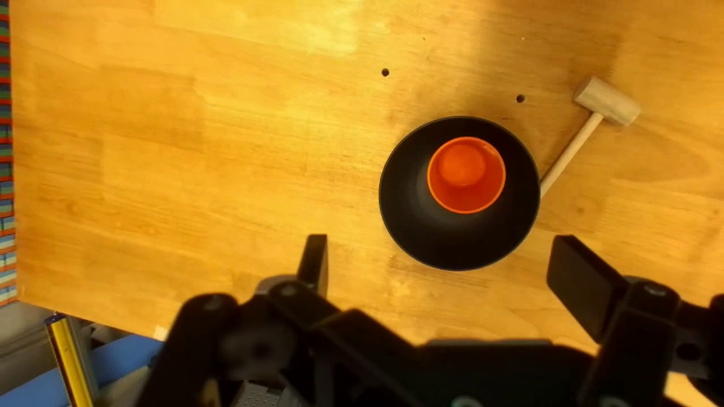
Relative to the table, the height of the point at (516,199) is 3 cm.
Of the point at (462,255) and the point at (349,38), the point at (462,255) is higher.
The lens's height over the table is 52 cm.
